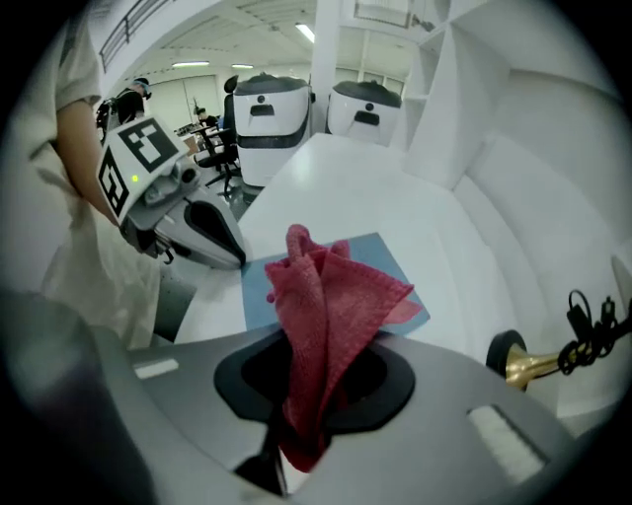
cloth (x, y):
column 331, row 311
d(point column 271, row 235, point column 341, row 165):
32 cm
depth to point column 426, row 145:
35 cm
